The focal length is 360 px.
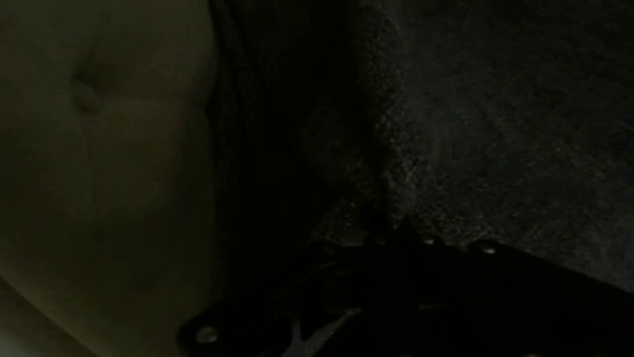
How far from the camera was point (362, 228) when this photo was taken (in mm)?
154

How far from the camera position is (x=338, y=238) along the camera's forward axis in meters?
0.159

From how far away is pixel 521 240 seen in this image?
20.4cm

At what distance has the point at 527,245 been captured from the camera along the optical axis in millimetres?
203

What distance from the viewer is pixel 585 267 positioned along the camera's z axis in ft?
0.659

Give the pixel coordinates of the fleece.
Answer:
[504,129]

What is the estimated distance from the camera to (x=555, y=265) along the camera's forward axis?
0.112m
